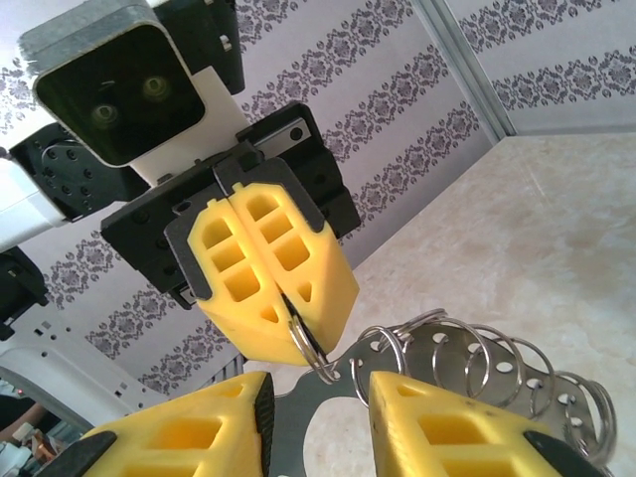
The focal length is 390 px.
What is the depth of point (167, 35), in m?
0.120
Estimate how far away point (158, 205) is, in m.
0.159
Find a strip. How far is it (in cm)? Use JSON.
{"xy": [592, 79], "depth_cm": 58.6}
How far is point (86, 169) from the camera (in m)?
0.235
